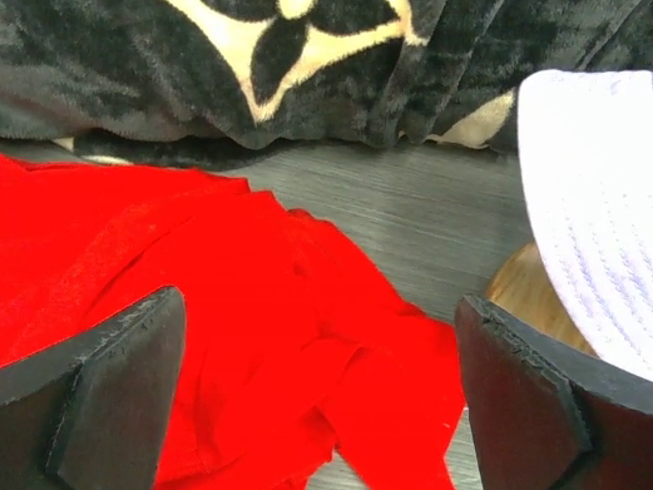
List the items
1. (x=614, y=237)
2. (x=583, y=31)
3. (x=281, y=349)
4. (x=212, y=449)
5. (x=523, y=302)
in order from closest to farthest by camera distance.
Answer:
(x=614, y=237) < (x=212, y=449) < (x=281, y=349) < (x=583, y=31) < (x=523, y=302)

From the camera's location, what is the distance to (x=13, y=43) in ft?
0.886

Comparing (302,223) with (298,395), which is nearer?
(298,395)

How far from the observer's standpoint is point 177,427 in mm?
246

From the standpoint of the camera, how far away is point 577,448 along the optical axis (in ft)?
0.250

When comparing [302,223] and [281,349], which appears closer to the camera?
[281,349]

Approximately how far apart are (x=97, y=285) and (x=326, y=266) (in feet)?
0.425

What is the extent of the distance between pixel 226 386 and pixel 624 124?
0.210 m

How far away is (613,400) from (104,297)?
236 mm

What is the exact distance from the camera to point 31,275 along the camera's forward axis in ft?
0.941

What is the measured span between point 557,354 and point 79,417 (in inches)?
3.20

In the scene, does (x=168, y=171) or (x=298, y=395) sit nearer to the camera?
(x=298, y=395)

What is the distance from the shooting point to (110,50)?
0.278m

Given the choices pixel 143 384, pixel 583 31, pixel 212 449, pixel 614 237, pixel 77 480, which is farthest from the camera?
pixel 583 31

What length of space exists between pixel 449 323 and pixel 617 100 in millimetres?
186

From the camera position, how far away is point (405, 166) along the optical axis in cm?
42.1

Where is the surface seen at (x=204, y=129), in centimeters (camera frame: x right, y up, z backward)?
(-7.8, 7.4, -34.7)

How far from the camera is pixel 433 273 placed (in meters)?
0.377

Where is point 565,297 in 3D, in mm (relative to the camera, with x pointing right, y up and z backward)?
(100, -22, -225)

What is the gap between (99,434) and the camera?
0.093 m

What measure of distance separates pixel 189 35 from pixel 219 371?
0.563ft

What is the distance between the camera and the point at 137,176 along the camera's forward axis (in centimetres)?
34.4

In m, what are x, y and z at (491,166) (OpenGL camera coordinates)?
(0.133, 0.064, -0.436)
